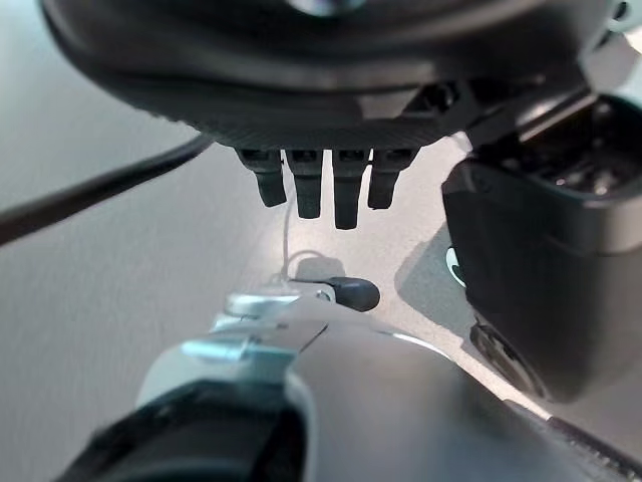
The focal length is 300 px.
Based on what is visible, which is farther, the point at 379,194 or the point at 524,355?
the point at 379,194

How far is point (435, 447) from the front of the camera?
0.257 ft

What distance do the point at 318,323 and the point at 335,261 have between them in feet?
1.49

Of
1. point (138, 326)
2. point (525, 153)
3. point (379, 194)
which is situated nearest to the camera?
point (525, 153)

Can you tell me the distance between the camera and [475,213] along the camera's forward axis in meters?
0.07

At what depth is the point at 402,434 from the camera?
0.261 ft

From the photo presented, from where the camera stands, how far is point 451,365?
0.11 meters

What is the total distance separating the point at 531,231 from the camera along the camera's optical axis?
61 millimetres

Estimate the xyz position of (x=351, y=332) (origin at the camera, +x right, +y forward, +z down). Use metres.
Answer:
(0.007, 0.122, 0.032)

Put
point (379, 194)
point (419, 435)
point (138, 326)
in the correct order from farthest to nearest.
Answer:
1. point (138, 326)
2. point (379, 194)
3. point (419, 435)

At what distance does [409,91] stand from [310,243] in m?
0.56

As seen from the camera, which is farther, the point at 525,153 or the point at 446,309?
the point at 446,309

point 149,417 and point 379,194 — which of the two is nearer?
point 149,417

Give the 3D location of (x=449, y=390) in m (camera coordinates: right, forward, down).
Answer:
(0.036, 0.095, 0.043)

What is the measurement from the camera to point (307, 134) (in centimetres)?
7.2

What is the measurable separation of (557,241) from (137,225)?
70.6 cm

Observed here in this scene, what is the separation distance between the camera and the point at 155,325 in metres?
0.58

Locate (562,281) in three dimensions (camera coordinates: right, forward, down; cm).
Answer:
(5.0, 6.7, 0.6)

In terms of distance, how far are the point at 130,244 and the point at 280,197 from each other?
58.4 cm

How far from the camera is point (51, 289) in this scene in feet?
1.92

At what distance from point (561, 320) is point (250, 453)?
7.9 cm

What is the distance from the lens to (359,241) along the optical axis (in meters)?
0.61

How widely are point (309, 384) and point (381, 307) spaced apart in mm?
527
